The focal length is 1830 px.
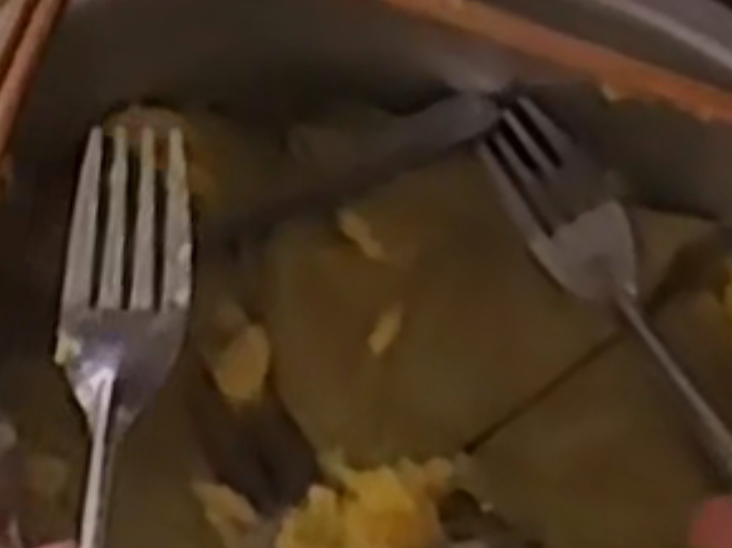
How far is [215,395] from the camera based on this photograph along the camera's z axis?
431 millimetres

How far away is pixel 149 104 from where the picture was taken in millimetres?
454

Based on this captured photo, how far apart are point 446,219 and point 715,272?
0.231ft

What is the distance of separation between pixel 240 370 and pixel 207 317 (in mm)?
15

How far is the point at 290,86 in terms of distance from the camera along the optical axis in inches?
18.56

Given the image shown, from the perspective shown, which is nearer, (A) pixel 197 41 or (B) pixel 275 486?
(B) pixel 275 486

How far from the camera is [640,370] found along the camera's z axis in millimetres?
447

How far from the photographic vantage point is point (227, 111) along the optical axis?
466 mm

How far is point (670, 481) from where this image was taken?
43.9cm

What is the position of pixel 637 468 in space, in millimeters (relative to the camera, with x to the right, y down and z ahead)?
(63, 45, 439)

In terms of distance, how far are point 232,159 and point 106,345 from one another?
13.2 centimetres

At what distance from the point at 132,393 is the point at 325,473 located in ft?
0.333

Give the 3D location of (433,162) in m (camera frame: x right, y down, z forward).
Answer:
(0.016, -0.028, 0.456)

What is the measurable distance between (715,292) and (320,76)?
112 mm

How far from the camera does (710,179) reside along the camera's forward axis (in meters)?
0.463

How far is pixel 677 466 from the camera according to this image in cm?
44.0

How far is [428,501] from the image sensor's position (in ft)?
1.393

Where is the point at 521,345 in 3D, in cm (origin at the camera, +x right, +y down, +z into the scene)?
(3.6, 1.7, 44.0)

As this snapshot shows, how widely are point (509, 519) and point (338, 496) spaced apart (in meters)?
0.041

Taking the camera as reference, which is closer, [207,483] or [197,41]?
[207,483]

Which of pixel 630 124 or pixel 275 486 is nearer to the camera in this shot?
pixel 275 486
